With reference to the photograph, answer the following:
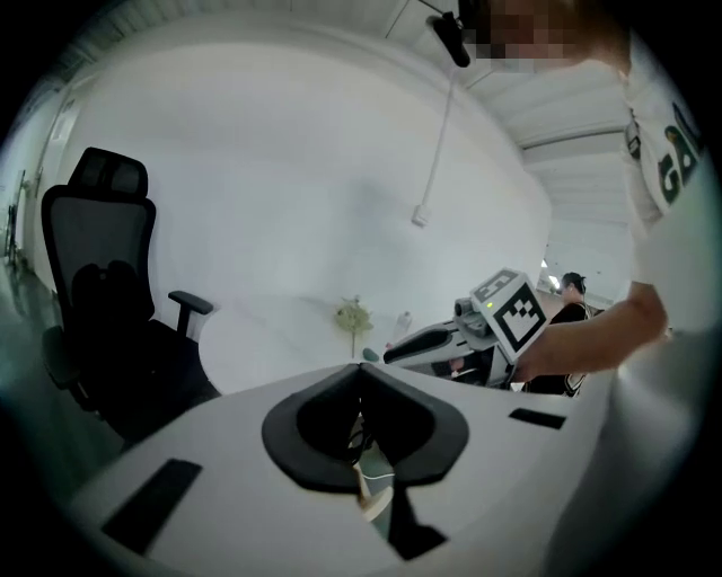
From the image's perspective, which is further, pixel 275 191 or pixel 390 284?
pixel 390 284

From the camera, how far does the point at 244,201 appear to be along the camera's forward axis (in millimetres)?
624

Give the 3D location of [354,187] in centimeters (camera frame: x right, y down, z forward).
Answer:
(-2.2, -46.7, 74.5)

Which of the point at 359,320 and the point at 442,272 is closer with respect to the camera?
the point at 359,320

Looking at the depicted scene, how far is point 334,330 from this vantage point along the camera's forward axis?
1.923ft

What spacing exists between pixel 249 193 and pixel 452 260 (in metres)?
1.173

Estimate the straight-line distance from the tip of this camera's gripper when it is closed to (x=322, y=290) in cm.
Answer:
71.9

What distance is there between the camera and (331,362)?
40.4 centimetres

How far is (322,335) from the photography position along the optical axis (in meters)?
0.530

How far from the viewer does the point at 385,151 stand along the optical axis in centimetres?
73.5

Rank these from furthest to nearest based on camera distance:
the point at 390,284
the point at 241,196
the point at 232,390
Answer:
the point at 390,284
the point at 241,196
the point at 232,390

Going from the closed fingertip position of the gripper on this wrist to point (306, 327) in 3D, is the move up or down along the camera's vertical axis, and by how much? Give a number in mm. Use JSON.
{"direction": "down", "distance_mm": 88}

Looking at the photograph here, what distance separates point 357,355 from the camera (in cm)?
47.4

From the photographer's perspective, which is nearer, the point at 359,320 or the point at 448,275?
the point at 359,320

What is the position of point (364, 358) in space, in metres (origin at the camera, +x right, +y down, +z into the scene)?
(0.016, 0.213, 0.468)

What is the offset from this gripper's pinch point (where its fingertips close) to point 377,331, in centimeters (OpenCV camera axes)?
(6.7, 14.0, 57.9)

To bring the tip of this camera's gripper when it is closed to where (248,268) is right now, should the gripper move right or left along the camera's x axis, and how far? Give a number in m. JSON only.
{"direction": "left", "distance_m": 0.509}

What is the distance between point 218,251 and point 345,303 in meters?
0.629

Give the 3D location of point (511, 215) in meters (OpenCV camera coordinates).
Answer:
(1.312, -0.602, 1.114)

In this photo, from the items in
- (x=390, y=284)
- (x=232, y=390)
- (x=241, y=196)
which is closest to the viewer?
(x=232, y=390)

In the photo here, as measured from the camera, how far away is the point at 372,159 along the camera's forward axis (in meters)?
0.732

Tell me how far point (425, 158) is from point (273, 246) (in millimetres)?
944

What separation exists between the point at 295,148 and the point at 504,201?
5.065 feet

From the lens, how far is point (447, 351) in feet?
0.520

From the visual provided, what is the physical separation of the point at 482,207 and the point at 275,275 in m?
1.376

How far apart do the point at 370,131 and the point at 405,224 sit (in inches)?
20.81

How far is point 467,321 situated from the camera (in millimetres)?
173
